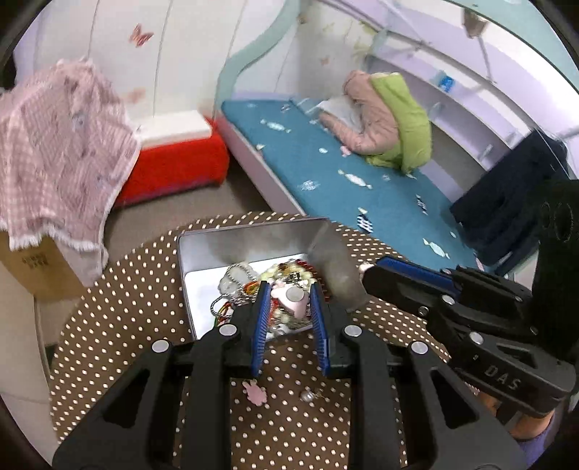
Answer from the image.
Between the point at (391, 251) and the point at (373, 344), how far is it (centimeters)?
~28.2 cm
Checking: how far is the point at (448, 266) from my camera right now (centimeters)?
81.7 cm from the camera.
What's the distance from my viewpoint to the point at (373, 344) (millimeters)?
69 mm or so.
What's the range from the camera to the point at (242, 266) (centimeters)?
The camera is 22.2 cm from the point at (242, 266).
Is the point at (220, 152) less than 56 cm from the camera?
no
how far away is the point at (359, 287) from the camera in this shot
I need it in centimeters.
Depth: 18.8 cm.
